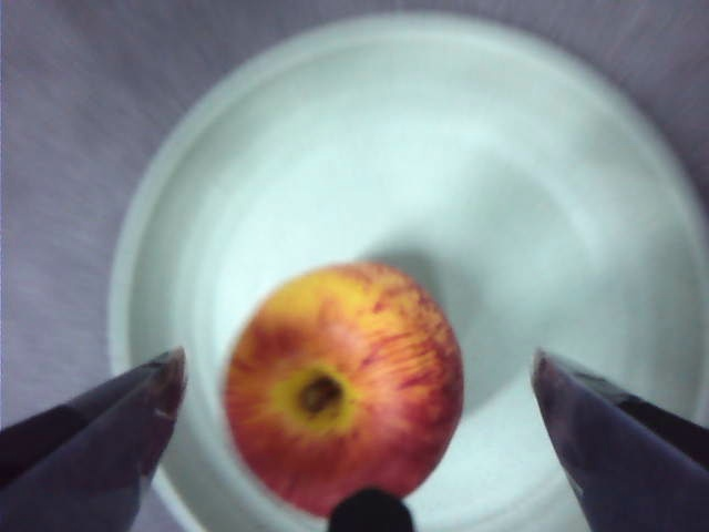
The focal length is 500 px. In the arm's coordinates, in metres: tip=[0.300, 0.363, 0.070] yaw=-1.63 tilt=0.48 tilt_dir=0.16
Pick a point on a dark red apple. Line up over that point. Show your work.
Dark red apple: pixel (345, 382)
Where the gripper would land: (362, 361)
Error right in the image ≈ -0.003 m
Error up in the image ≈ -0.004 m
Image right, in the arm's axes = (cos(yaw), sin(yaw)) = (cos(-1.63), sin(-1.63)) = (-0.059, -0.998)
Image up, in the arm's axes = (-sin(yaw), cos(yaw)) = (0.998, -0.059)
Move = error right · image right + error up · image up = -0.003 · (-0.059, -0.998) + (-0.004) · (0.998, -0.059) = (-0.004, 0.003) m
Target = tip + move = (0.300, 0.363) + (-0.004, 0.003) = (0.296, 0.366) m
Distance to move = √((-0.004)² + 0.003²) = 0.005 m
Lined up to begin with (within 0.02 m)? 0.005 < 0.02, so yes
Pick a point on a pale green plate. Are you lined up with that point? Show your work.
Pale green plate: pixel (533, 198)
Where the gripper would land: (362, 361)
Error right in the image ≈ 0.056 m
Error up in the image ≈ 0.054 m
Image right, in the arm's axes = (cos(yaw), sin(yaw)) = (cos(-1.63), sin(-1.63)) = (-0.059, -0.998)
Image up, in the arm's axes = (-sin(yaw), cos(yaw)) = (0.998, -0.059)
Move = error right · image right + error up · image up = 0.056 · (-0.059, -0.998) + 0.054 · (0.998, -0.059) = (0.051, -0.059) m
Target = tip + move = (0.300, 0.363) + (0.051, -0.059) = (0.351, 0.304) m
Distance to move = √(0.051² + (-0.059)²) = 0.078 m
Lined up (within 0.02 m)? 0.078 ≥ 0.02, so no
